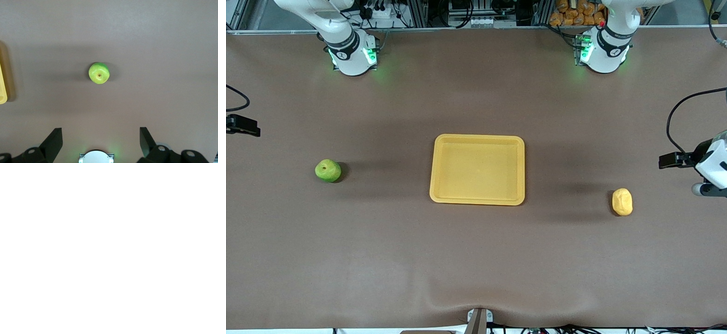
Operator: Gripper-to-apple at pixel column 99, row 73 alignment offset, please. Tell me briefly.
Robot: Approximately 2.4 cm to the left and 5.5 cm up.
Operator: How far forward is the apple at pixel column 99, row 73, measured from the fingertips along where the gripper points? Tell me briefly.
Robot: About 32.8 cm, forward only.
